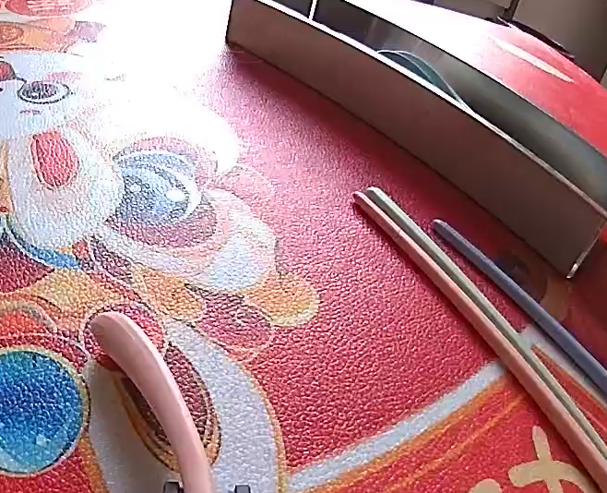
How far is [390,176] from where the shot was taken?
278 millimetres

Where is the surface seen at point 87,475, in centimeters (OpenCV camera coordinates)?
(-5.1, 5.4, 12.1)

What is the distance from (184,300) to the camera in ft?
0.57

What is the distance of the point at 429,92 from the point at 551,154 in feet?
0.33

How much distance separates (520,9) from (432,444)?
1881 millimetres

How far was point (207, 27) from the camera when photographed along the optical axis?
397mm

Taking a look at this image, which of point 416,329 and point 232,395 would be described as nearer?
point 232,395

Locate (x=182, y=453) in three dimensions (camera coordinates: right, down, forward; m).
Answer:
(-0.026, 0.045, 0.115)

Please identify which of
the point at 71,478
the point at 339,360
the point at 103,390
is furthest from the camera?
the point at 339,360

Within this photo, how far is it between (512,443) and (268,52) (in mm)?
279

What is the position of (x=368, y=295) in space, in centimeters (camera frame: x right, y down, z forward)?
(2.3, 1.7, 20.2)

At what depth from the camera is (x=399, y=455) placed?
0.15 metres

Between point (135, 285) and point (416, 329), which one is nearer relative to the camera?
point (135, 285)

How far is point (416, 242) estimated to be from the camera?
0.23 meters

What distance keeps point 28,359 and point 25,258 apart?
0.142ft

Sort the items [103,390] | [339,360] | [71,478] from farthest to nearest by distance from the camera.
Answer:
[339,360] > [103,390] > [71,478]

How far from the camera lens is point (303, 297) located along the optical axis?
0.19 m

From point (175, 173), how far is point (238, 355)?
97mm

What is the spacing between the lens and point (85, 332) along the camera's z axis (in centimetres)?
15.5

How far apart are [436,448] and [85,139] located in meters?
0.19

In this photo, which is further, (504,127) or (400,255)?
(504,127)

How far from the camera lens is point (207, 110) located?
0.28 m

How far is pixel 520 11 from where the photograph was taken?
1.68 meters
